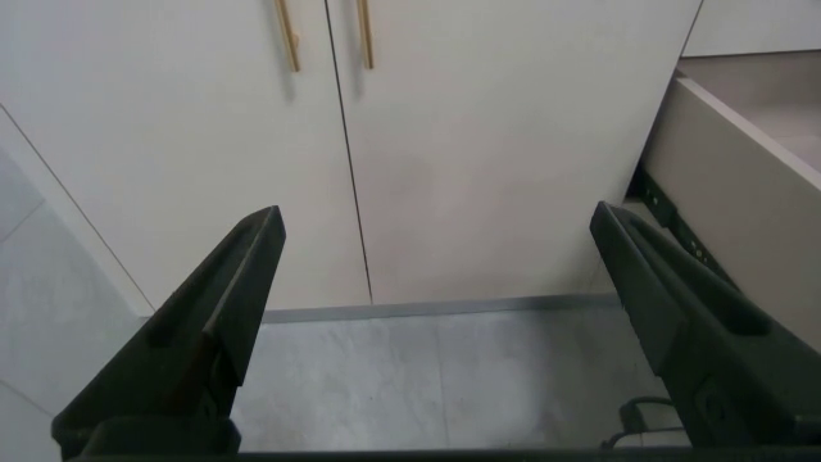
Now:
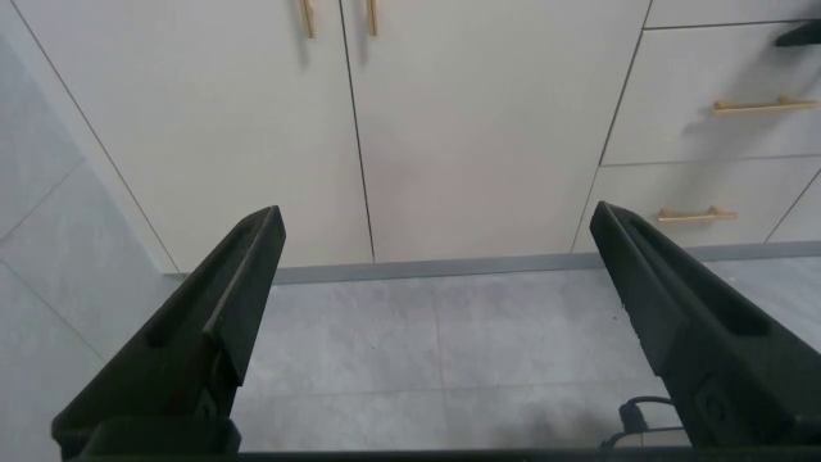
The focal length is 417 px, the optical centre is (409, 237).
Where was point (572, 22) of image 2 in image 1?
[600, 50]
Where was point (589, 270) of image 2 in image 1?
[607, 308]
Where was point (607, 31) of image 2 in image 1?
[640, 59]
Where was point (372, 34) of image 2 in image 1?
[367, 67]
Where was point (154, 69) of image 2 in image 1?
[116, 105]
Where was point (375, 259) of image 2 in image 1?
[372, 301]
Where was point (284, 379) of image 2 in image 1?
[272, 435]
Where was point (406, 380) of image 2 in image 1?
[407, 437]
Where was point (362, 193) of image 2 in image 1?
[358, 234]
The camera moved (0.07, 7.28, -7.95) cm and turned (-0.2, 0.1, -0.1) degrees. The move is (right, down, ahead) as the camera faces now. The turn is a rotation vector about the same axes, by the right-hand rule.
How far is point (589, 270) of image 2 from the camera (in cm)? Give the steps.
In image 1: (607, 308)
Lens distortion: small
With the camera's turn undone = (607, 308) rotated by (0.2, -0.1, 0.1) degrees = (606, 307)
Disparity in y = 307 - 270 = 37 px
Pixels from centre = 307 - 237 = 70 px
Depth = (focal length * move down - pixels from centre * move ahead) / disparity = (417 * 7.28 - 70 * (-7.95)) / 37 = (3035.76 - (-556.5)) / 37 = 3592.26 / 37 = 97.1 cm
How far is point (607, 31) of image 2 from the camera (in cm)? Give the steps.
In image 1: (640, 59)
Lens distortion: small
With the camera's turn undone = (640, 59) rotated by (0.2, -0.1, 0.1) degrees = (640, 58)
Disparity in x = 640 - 607 = 33 px
Pixels from centre = 640 - 409 = 231 px
Depth = (focal length * move right - pixels from centre * move ahead) / disparity = (417 * 0.07 - 231 * (-7.95)) / 33 = (29.19 - (-1836.45)) / 33 = 1865.64 / 33 = 56.5 cm
